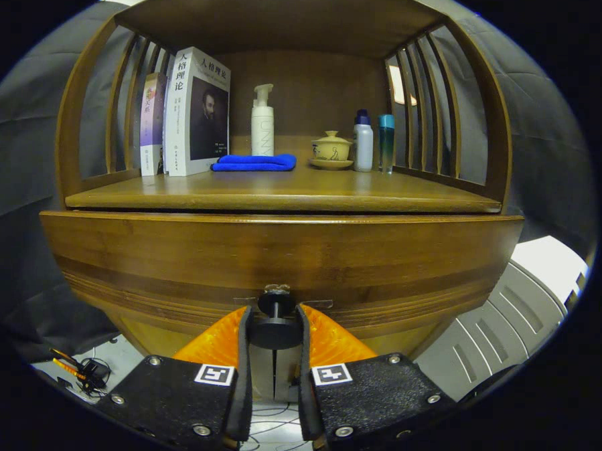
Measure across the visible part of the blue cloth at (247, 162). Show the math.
Real size ~ 13.4 cm
Opposite edges: (217, 162), (295, 162)
Size in pixels = 295 - 217 = 78 px
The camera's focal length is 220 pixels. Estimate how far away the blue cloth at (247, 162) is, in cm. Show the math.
Depth = focal length * real size / size in pixels = 220 * 13.4 / 78 = 37.8 cm
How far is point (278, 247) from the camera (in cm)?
14.7
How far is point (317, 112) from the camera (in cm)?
45.0
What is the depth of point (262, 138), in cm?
38.0
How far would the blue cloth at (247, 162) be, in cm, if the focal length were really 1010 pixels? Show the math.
Depth = focal length * real size / size in pixels = 1010 * 13.4 / 78 = 173.5 cm
